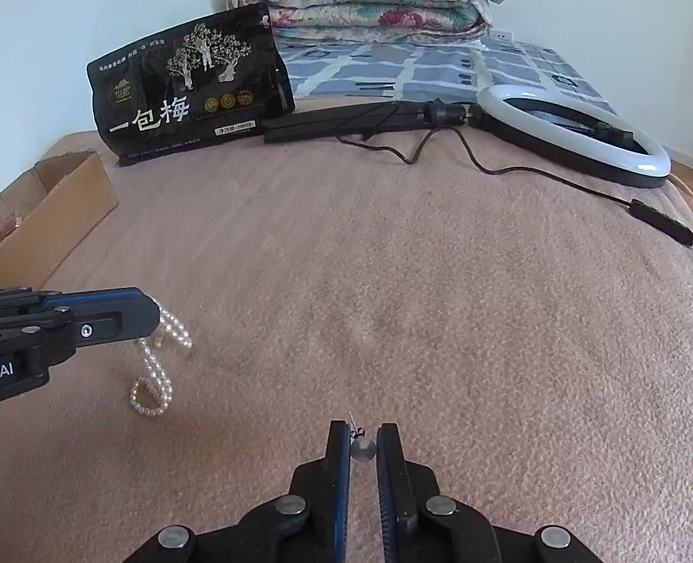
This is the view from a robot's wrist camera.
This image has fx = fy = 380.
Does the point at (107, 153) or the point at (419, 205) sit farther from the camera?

the point at (107, 153)

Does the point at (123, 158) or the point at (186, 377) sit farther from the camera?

the point at (123, 158)

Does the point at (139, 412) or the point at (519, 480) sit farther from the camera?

the point at (139, 412)

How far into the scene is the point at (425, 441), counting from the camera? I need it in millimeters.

roughly 144 mm

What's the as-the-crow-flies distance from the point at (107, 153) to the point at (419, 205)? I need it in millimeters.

roughly 472 mm

